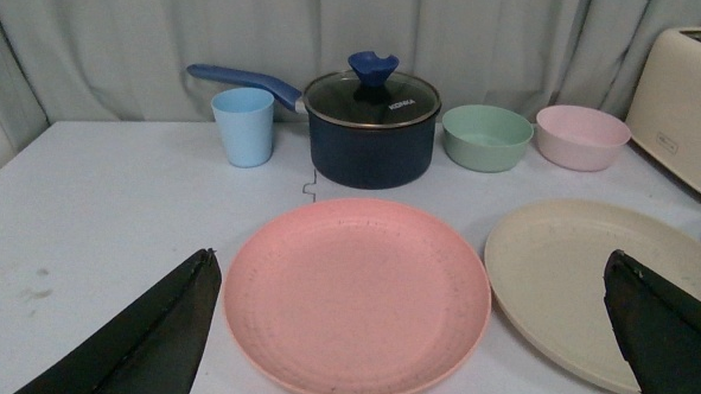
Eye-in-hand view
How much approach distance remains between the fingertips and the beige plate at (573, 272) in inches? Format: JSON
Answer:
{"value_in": 10.1}
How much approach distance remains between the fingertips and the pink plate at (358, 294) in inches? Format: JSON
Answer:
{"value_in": 9.2}
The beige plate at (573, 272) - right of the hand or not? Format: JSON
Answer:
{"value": true}
